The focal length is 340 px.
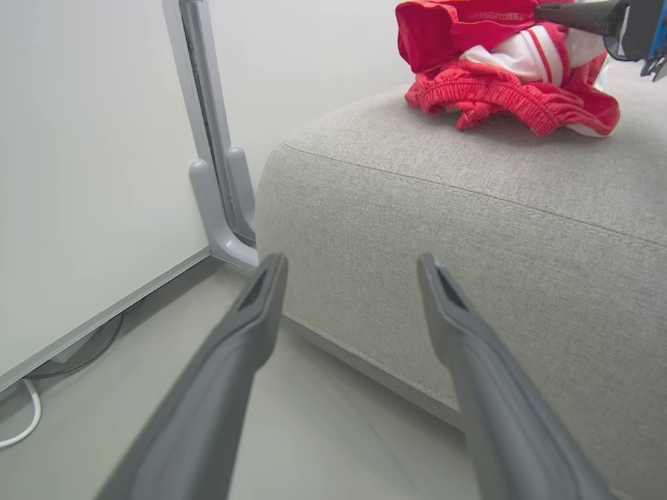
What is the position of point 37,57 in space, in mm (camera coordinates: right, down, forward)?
(-322, -210, 374)

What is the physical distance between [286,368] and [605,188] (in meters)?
0.461

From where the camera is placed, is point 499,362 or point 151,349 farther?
point 151,349

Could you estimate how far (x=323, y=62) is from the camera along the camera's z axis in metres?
0.755

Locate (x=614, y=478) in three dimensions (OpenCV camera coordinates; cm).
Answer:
(22.9, 18.9, 25.4)

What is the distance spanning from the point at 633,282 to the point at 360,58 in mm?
853

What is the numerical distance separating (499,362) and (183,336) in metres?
0.606

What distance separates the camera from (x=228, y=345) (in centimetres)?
7.6

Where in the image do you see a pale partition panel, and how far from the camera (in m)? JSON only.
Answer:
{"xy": [58, 174], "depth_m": 0.428}

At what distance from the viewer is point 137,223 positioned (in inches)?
21.01

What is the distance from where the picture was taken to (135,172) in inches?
19.89

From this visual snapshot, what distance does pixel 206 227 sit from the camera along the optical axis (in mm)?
647

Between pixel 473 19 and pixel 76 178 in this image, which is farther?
pixel 76 178

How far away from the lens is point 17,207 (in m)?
0.405

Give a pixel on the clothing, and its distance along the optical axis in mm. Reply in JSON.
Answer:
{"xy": [510, 94], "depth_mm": 251}

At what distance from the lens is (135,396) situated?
0.505 meters

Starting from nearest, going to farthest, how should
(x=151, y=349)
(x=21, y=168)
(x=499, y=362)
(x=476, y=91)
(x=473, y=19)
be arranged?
1. (x=499, y=362)
2. (x=476, y=91)
3. (x=473, y=19)
4. (x=21, y=168)
5. (x=151, y=349)

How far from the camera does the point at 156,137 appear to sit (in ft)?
1.690

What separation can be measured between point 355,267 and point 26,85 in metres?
0.407
